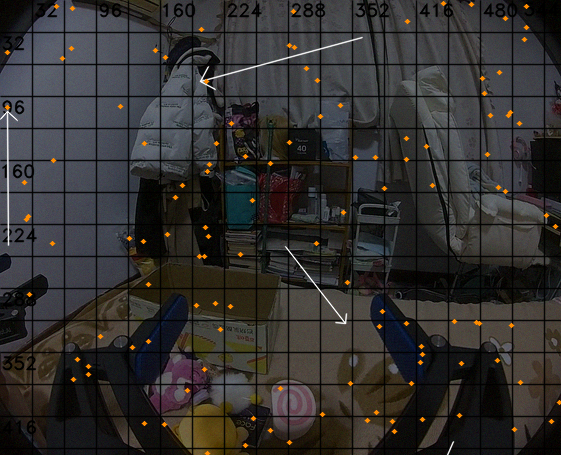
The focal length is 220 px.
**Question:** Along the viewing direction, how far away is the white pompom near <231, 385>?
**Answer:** It's 0.229 m away.

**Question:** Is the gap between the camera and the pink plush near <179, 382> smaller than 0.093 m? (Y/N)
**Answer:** N.

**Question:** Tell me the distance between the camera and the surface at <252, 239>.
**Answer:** I'd estimate 1.180 m.

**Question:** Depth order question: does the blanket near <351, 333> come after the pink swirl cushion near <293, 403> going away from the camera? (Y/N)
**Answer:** Y.

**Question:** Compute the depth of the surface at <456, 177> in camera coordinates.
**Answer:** The camera is 0.515 m from the surface at <456, 177>.

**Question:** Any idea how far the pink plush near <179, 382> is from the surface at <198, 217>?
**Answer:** About 1.119 m apart.

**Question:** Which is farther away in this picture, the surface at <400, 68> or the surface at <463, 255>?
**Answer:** The surface at <400, 68> sits farther back.

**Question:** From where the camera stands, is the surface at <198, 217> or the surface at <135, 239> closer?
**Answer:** That's the surface at <135, 239>.

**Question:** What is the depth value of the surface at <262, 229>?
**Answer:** It's roughly 1.199 m from the lens.

